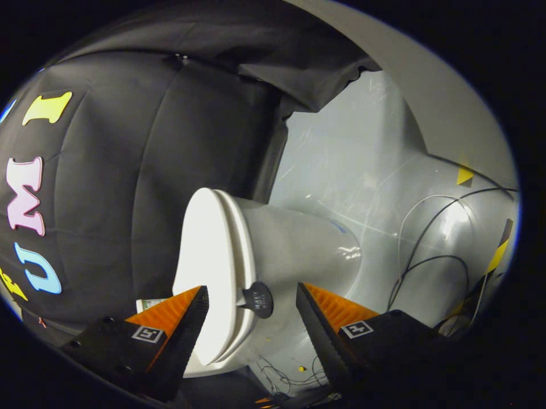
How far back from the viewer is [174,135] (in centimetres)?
48.0

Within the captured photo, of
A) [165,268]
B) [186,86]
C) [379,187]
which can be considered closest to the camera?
[379,187]

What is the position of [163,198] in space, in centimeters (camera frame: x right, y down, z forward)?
(-36.8, -2.5, 54.2)

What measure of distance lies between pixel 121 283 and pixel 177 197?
545 millimetres

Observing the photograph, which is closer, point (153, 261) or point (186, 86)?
point (186, 86)

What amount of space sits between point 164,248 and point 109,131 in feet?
1.873

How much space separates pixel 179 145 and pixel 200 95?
21.0 cm

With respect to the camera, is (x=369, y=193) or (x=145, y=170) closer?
(x=369, y=193)

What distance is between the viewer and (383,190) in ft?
0.829

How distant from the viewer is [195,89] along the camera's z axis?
44.5 cm

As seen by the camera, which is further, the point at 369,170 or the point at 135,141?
the point at 135,141

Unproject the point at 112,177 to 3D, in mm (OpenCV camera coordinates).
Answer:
(-541, -112, 439)

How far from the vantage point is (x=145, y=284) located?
1.962ft

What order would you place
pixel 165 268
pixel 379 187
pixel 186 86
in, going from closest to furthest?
pixel 379 187 → pixel 186 86 → pixel 165 268

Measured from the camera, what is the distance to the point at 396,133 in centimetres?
22.8

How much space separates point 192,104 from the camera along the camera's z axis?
46.2 centimetres

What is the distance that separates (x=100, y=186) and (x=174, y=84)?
486 millimetres

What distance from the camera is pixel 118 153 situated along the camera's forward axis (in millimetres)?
427

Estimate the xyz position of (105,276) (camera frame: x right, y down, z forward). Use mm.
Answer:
(-693, 356, 456)

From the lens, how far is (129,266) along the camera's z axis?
54.1 cm

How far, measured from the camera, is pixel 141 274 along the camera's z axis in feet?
1.907

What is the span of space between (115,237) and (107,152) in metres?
0.367

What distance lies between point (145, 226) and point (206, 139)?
41.6cm
